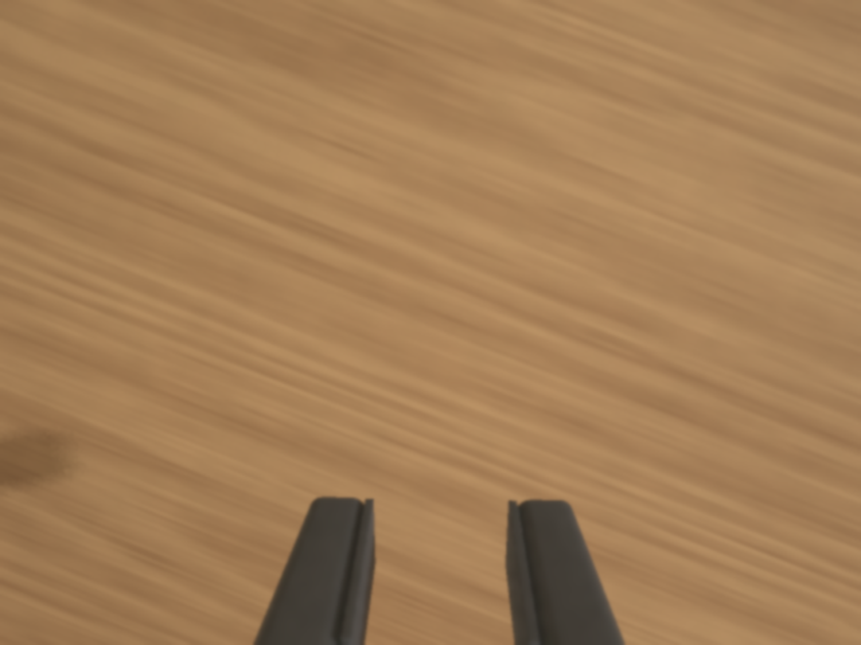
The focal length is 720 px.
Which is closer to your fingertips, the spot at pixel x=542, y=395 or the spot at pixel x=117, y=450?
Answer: the spot at pixel x=542, y=395
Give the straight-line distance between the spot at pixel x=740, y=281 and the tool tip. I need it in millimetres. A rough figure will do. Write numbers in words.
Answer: seventy-seven millimetres
